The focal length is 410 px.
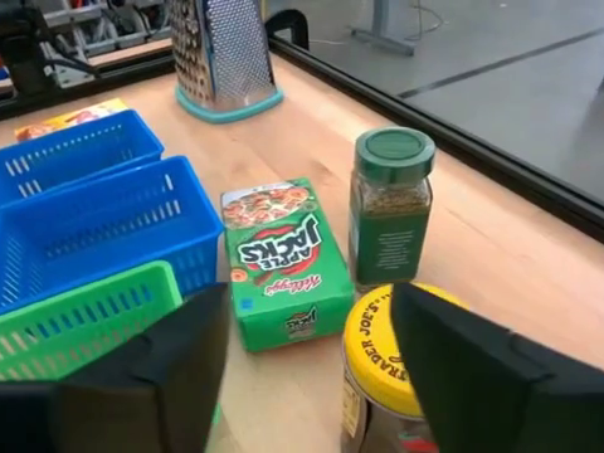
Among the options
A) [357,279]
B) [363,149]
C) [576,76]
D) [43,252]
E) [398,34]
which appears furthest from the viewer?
[398,34]

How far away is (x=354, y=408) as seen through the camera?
0.169 m

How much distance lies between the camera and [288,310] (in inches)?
9.35

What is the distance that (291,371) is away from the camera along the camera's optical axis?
0.818 ft

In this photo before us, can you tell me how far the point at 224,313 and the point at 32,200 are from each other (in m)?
0.284

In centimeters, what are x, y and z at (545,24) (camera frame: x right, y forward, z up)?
(174.9, 305.4, 146.0)

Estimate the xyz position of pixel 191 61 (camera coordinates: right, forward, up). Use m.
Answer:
(-0.134, 0.480, 0.200)

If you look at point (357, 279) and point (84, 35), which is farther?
point (84, 35)

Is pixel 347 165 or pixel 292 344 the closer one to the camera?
pixel 292 344

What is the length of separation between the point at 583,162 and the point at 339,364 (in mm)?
1986

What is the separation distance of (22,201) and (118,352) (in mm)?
298

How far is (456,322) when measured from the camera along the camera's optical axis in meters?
0.080

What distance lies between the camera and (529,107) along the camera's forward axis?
7.195 ft

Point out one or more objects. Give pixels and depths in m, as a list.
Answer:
- green bottle [390,205]: 0.241 m

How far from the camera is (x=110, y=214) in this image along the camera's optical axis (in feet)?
1.092

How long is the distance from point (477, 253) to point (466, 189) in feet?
0.268

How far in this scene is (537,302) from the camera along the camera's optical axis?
0.925 feet

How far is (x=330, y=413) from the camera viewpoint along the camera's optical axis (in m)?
0.230
